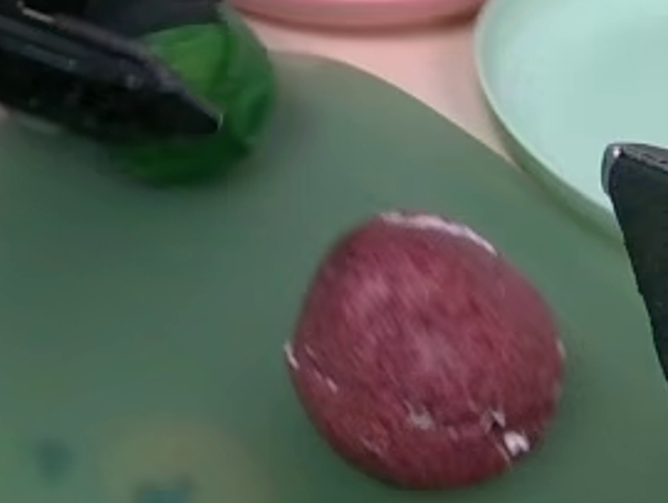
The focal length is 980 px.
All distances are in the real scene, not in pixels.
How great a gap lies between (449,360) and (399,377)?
0.035 feet

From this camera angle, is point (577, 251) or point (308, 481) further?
point (577, 251)

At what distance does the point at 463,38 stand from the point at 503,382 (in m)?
0.199

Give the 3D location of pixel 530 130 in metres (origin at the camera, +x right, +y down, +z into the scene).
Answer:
(0.065, -0.041, 0.339)

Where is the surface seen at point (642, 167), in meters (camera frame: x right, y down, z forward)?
(0.029, -0.008, 0.098)

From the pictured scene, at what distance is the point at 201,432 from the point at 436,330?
71 millimetres

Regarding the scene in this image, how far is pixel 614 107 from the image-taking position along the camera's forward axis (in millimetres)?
353

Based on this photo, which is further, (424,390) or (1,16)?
(1,16)

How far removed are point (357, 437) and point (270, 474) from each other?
0.032 meters

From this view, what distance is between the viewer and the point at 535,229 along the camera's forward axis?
30.6 centimetres

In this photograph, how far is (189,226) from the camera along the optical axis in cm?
29.7

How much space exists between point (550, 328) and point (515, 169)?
0.102 meters

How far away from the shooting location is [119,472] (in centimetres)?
23.8

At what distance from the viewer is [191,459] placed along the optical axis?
24.3cm

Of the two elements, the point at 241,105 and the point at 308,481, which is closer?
the point at 308,481

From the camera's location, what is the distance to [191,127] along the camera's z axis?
27.9cm

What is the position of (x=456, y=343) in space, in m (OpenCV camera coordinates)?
(0.025, 0.018, 0.212)

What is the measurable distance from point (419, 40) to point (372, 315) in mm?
190

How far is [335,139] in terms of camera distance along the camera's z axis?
0.332 metres

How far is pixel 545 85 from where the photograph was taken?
36.0 centimetres

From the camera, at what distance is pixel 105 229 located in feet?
0.964
